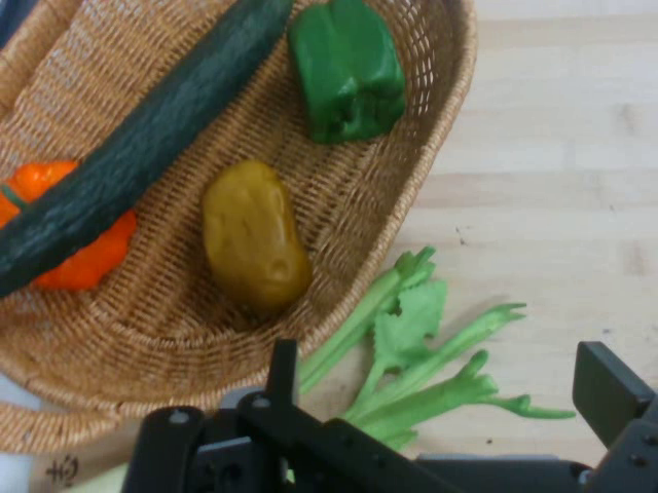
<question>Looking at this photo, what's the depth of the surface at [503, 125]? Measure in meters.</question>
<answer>0.415 m</answer>
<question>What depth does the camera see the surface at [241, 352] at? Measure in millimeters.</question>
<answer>367 mm</answer>
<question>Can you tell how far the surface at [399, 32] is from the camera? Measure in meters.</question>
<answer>0.429 m</answer>
